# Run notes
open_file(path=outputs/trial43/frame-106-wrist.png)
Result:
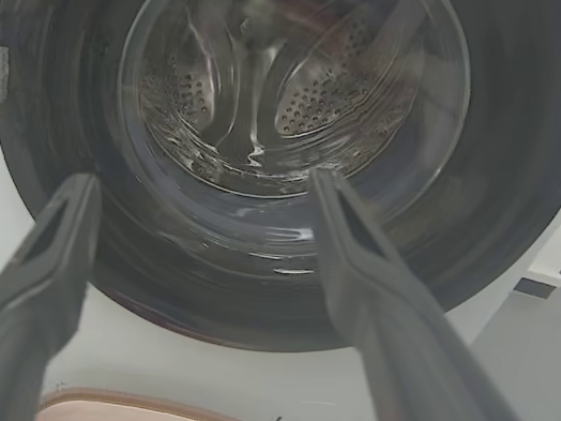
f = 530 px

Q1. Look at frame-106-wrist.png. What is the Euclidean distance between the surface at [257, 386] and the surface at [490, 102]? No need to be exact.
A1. 41 cm

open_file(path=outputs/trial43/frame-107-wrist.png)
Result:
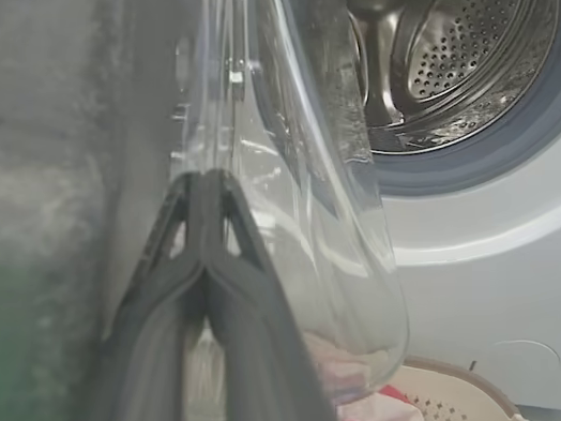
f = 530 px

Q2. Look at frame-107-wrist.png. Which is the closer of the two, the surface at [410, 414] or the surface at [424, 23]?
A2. the surface at [410, 414]

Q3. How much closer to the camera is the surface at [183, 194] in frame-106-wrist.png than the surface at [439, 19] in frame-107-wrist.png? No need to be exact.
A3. 31 cm

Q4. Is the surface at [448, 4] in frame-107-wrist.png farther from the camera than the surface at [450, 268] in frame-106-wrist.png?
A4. yes

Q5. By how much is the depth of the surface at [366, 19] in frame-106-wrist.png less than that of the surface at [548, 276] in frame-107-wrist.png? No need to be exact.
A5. 18 cm

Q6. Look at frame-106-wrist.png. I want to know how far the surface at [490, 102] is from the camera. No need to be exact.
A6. 44 cm

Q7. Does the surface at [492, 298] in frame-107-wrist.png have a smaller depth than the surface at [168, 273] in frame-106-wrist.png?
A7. no

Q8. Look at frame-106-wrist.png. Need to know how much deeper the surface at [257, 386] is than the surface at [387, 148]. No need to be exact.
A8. 12 cm

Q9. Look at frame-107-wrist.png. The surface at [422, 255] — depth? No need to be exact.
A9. 62 cm

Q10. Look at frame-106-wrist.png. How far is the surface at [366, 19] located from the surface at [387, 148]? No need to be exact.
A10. 13 cm

